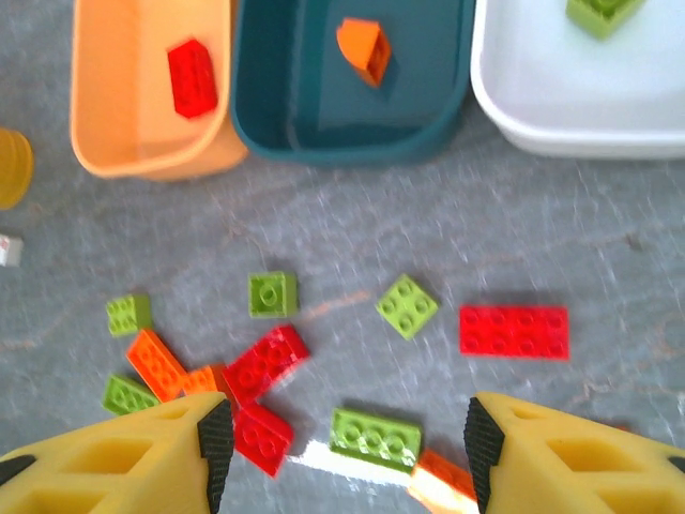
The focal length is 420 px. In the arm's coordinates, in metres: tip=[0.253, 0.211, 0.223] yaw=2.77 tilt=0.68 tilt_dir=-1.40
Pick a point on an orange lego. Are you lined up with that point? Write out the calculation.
Orange lego: pixel (362, 40)
Going straight down, the gripper lands at: (463, 340)
Error right in the picture ~ -0.059 m
Error up in the picture ~ 0.210 m
Picture right, in the arm's axes = (cos(yaw), sin(yaw)) = (cos(2.77), sin(2.77)) = (-0.932, 0.363)
Picture up, in the arm's axes = (-sin(yaw), cos(yaw)) = (-0.363, -0.932)
Move = error right * picture right + error up * picture up = -0.059 * (-0.932, 0.363) + 0.210 * (-0.363, -0.932) = (-0.021, -0.217) m
Goal = tip + move = (0.253, 0.211) + (-0.021, -0.217) = (0.232, -0.006) m
Distance to move = sqrt((-0.021)**2 + (-0.217)**2) = 0.218 m
Lined up (within 0.02 m)? 0.218 >= 0.02, so no
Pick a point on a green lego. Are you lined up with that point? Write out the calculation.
Green lego: pixel (375, 439)
Going straight down, the gripper lands at: (463, 340)
Error right in the picture ~ -0.064 m
Error up in the picture ~ -0.071 m
Picture right, in the arm's axes = (cos(yaw), sin(yaw)) = (cos(2.77), sin(2.77)) = (-0.932, 0.363)
Picture up, in the arm's axes = (-sin(yaw), cos(yaw)) = (-0.363, -0.932)
Move = error right * picture right + error up * picture up = -0.064 * (-0.932, 0.363) + (-0.071) * (-0.363, -0.932) = (0.085, 0.043) m
Goal = tip + move = (0.253, 0.211) + (0.085, 0.043) = (0.338, 0.254) m
Distance to move = sqrt(0.085**2 + 0.043**2) = 0.095 m
Lined up (within 0.02 m)? 0.095 >= 0.02, so no
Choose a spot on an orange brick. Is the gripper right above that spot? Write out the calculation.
Orange brick: pixel (443, 486)
Going straight down, the gripper lands at: (463, 340)
Error right in the picture ~ -0.012 m
Error up in the picture ~ -0.086 m
Picture right, in the arm's axes = (cos(yaw), sin(yaw)) = (cos(2.77), sin(2.77)) = (-0.932, 0.363)
Picture up, in the arm's axes = (-sin(yaw), cos(yaw)) = (-0.363, -0.932)
Move = error right * picture right + error up * picture up = -0.012 * (-0.932, 0.363) + (-0.086) * (-0.363, -0.932) = (0.042, 0.076) m
Goal = tip + move = (0.253, 0.211) + (0.042, 0.076) = (0.295, 0.287) m
Distance to move = sqrt(0.042**2 + 0.076**2) = 0.087 m
Lined up (within 0.02 m)? 0.087 >= 0.02, so no
